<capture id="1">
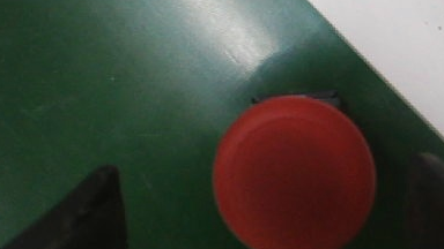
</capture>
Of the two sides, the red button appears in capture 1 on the right.
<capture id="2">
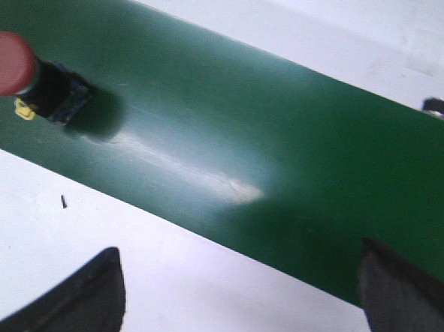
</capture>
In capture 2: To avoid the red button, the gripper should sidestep right.
